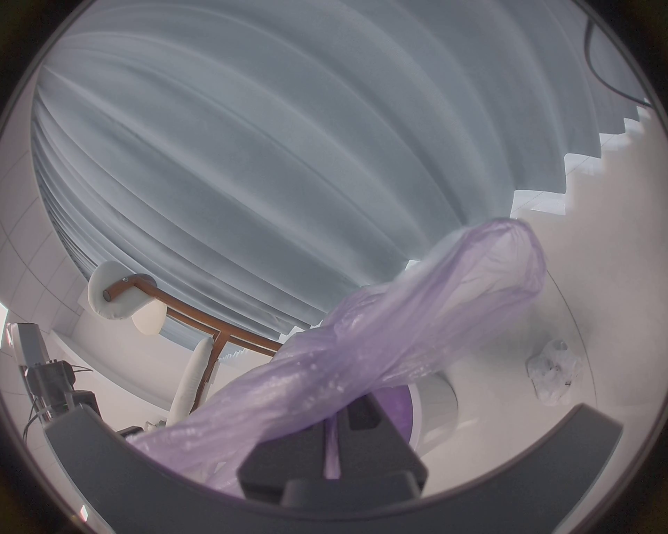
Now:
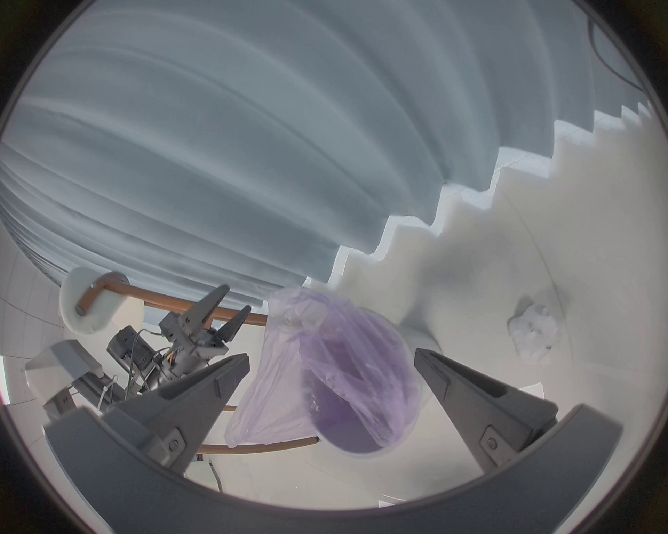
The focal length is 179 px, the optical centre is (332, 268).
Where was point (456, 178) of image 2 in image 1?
[472, 222]
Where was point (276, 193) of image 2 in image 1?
[305, 230]
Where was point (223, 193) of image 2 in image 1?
[259, 225]
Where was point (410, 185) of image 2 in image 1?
[426, 229]
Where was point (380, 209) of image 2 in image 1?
[400, 252]
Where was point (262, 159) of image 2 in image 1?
[296, 199]
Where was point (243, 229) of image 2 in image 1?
[272, 260]
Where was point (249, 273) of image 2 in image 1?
[271, 303]
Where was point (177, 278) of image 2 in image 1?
[202, 296]
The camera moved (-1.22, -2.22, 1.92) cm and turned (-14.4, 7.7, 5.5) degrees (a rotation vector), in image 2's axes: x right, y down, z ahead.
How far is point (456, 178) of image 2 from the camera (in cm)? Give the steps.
Match in image 1: (472, 222)
Lens distortion: too large to triangulate
Depth ≈ 33.9 cm
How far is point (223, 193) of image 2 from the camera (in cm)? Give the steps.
Match in image 1: (259, 225)
Lens distortion: too large to triangulate
Depth ≈ 38.8 cm
